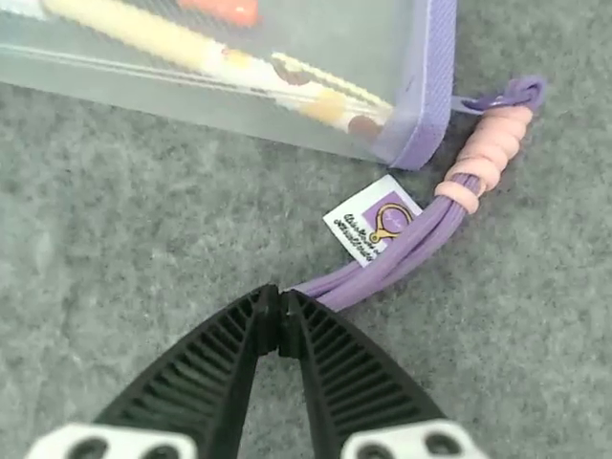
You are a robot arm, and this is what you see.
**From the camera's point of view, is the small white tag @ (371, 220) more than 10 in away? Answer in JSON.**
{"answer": false}

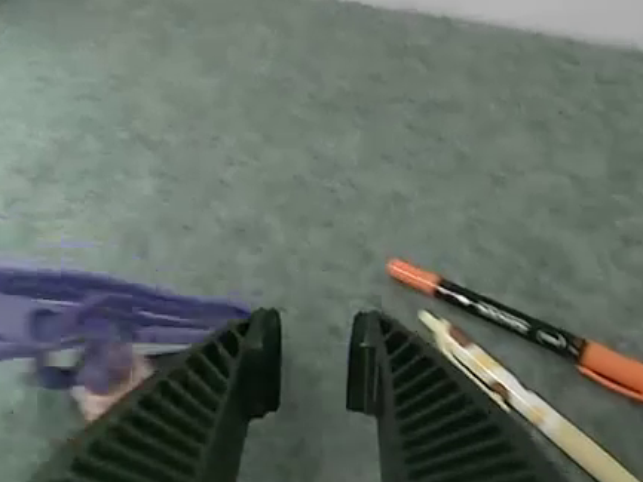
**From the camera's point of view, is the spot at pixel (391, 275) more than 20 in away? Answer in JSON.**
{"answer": false}

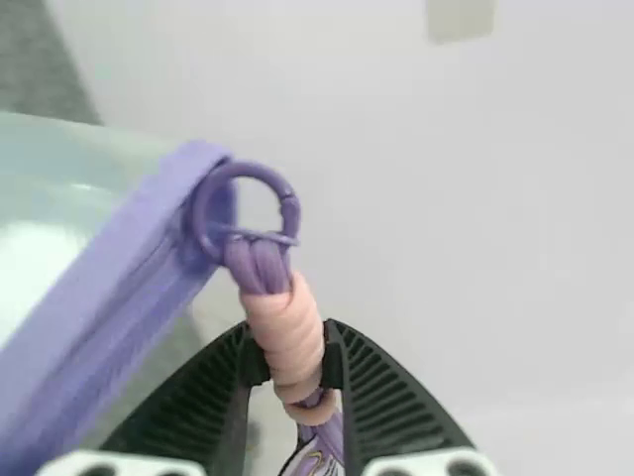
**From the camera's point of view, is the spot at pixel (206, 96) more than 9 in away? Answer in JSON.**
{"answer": true}

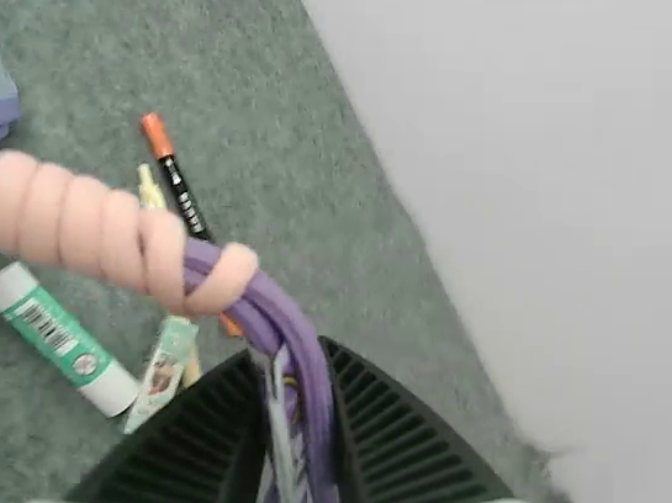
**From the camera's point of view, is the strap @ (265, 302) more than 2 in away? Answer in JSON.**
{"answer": true}

